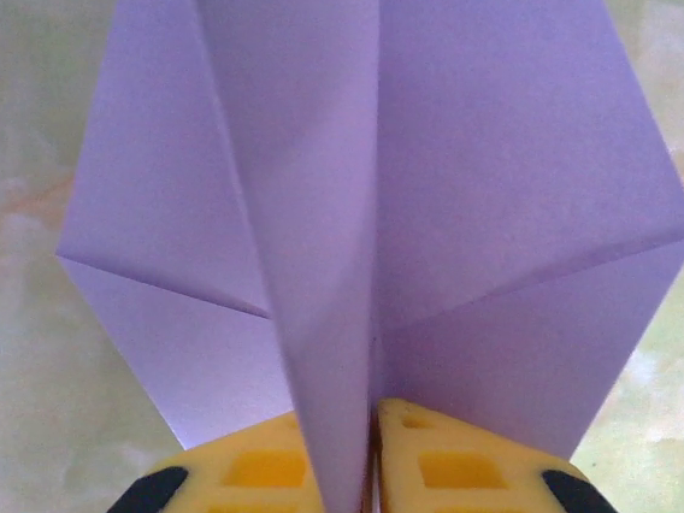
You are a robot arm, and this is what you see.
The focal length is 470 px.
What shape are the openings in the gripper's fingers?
Roughly four-sided
Tell me how far into the scene the marbled tabletop at (21, 413) sits, measured from the camera. A rough figure will do.
0.09 metres.
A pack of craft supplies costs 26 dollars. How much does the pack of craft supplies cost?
26 dollars
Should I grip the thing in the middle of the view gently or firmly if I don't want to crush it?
Gently
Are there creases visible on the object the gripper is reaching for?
Yes, several crease lines run across it.
Give me the range from the camera to the paper plane at (454, 172). A rough figure will do.
0.09 metres.
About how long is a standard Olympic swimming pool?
A standard Olympic swimming pool is 50 metres long.
How long would a straight line from the paper plane at (454, 172) to the marbled tabletop at (21, 413) be? A rough figure will do.
0.09 metres.
